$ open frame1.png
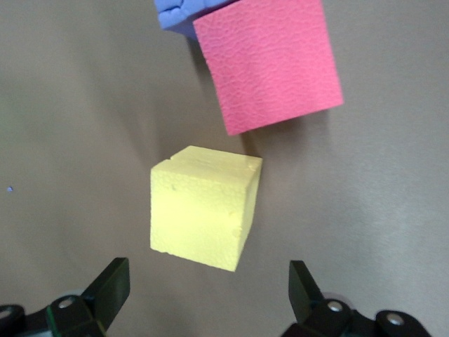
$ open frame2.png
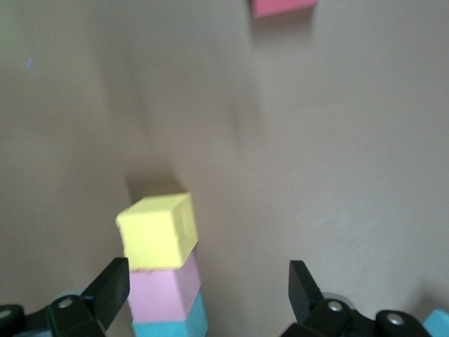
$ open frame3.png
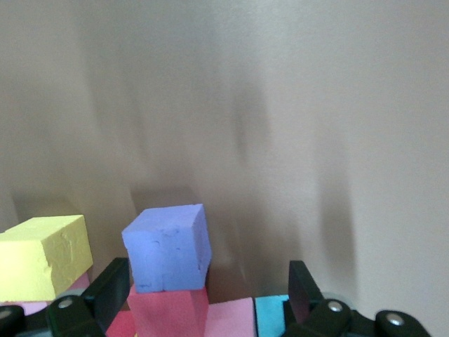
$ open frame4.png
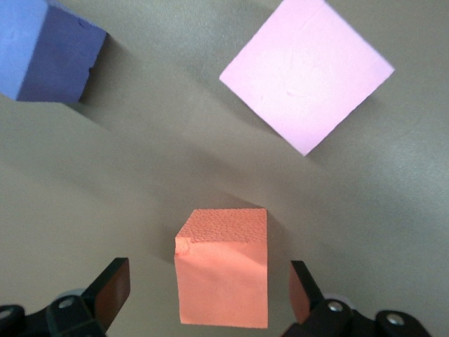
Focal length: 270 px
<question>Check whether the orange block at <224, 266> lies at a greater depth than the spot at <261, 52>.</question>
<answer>Yes.</answer>
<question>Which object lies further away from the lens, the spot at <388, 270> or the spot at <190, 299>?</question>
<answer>spot at <388, 270></answer>
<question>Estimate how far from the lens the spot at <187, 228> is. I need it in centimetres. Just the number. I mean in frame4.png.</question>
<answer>19.0</answer>
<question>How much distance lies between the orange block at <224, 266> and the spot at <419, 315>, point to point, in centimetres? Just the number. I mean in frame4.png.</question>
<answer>18.1</answer>
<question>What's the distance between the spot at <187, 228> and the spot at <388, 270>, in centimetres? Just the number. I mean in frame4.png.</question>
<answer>16.5</answer>
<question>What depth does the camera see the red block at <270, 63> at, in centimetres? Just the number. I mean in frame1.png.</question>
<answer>13.0</answer>
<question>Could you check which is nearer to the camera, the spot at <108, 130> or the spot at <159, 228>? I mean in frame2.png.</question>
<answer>spot at <159, 228></answer>
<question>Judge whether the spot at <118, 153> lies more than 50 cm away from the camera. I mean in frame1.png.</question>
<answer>No.</answer>
